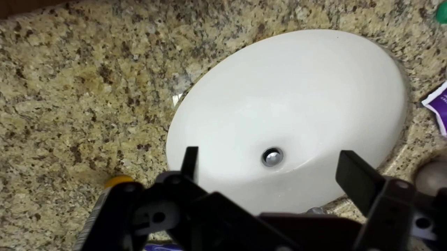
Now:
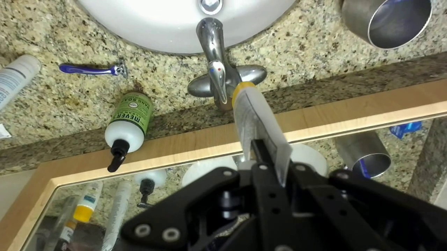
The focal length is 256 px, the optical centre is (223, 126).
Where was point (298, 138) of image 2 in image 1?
out of view
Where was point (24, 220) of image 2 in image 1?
out of view
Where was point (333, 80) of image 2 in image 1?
hidden
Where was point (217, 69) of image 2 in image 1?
out of view
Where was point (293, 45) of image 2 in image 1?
hidden
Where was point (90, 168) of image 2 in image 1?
out of view
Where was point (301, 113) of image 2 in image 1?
out of view
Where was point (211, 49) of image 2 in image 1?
hidden
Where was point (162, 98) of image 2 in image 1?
out of view
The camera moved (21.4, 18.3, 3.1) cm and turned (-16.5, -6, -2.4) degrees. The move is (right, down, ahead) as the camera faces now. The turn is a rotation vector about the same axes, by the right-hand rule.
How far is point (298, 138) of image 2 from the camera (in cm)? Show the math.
Same point in image 1: out of view, so can't triangulate
Depth: about 42.6 cm
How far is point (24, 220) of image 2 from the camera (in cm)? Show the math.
Same point in image 1: out of view, so can't triangulate
Depth: about 43.7 cm
